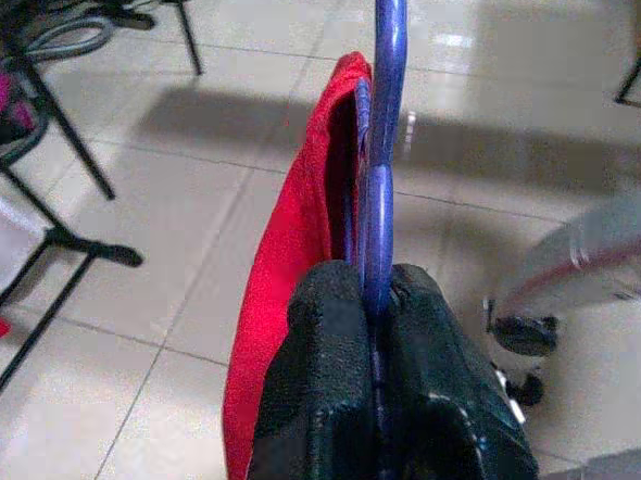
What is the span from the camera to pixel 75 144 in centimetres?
100.6

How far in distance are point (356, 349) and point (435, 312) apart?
0.015m

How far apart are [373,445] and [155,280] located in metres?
1.026

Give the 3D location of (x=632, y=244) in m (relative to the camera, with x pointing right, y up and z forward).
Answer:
(0.288, -0.005, 0.400)

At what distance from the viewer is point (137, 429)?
2.732 feet

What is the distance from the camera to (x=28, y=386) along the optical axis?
882 millimetres

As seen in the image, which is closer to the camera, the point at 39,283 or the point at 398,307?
the point at 398,307

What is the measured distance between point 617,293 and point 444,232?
24.07 inches

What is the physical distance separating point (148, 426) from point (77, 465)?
13.0cm

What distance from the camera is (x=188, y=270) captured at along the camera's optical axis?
1025 mm

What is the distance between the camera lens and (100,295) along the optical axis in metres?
0.996

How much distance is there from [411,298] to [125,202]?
3.935ft

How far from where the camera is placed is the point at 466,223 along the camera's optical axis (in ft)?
3.482

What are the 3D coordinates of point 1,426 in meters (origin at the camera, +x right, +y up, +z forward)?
(-0.607, -0.355, 0.841)

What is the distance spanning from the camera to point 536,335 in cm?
56.6

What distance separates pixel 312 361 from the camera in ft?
0.200

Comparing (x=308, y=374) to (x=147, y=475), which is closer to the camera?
(x=308, y=374)

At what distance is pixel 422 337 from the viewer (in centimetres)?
6.5

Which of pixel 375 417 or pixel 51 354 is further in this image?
pixel 51 354

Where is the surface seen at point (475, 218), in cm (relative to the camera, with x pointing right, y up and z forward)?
(37.6, 5.0, 106.9)
